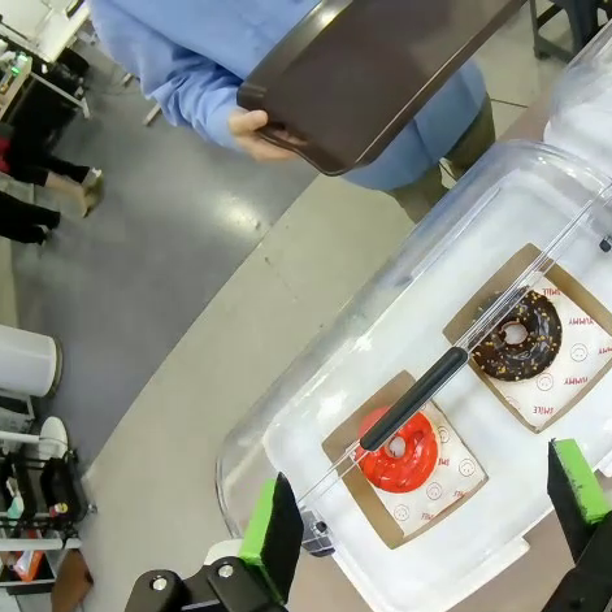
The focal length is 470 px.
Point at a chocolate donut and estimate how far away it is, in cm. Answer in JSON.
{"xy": [508, 363], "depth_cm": 44.4}
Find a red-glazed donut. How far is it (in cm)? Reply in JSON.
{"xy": [398, 474], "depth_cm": 46.3}
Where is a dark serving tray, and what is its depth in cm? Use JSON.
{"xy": [372, 94], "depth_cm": 42.8}
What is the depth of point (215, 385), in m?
1.773
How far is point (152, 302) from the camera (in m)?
2.080
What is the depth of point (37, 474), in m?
2.056
